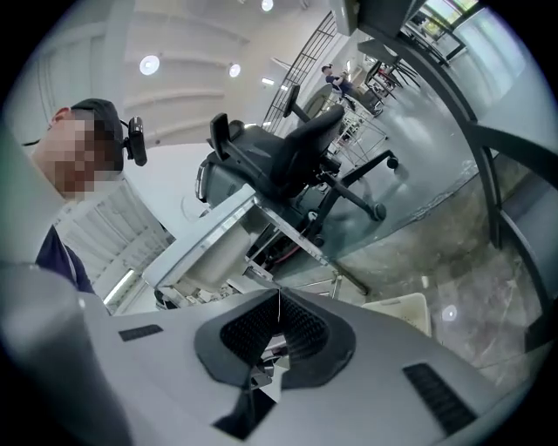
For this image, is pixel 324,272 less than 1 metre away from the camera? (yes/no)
Yes.

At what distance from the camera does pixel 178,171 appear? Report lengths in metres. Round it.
The depth is 2.03 metres.

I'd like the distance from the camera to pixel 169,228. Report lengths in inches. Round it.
Somewhere near 39 inches.

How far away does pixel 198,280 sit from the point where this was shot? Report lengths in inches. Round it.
Its depth is about 14 inches.

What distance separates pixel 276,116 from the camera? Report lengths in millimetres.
Maybe 4767 millimetres.

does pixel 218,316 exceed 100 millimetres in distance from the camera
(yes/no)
No.

